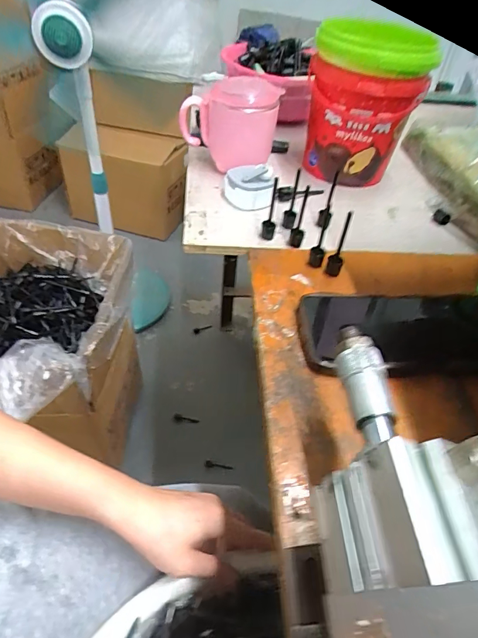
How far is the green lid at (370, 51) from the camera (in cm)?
46.1
